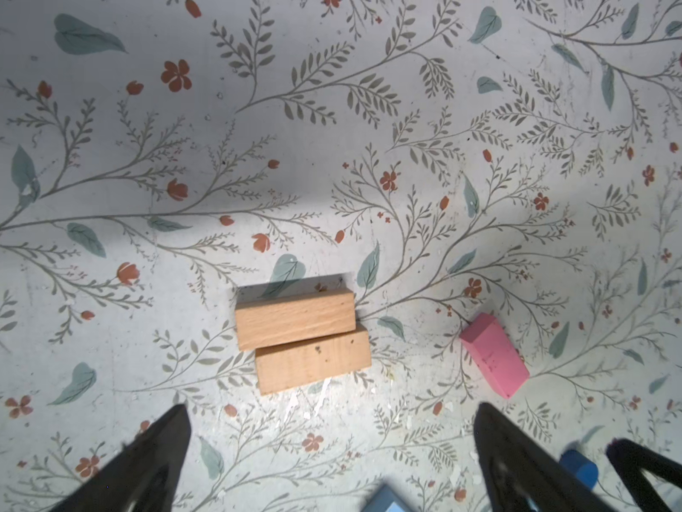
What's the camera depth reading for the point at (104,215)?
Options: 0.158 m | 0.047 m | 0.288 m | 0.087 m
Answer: 0.158 m
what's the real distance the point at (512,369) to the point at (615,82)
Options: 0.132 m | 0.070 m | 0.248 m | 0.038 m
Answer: 0.248 m
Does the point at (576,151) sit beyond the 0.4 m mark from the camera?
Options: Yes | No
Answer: No
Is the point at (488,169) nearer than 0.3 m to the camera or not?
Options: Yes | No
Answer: Yes
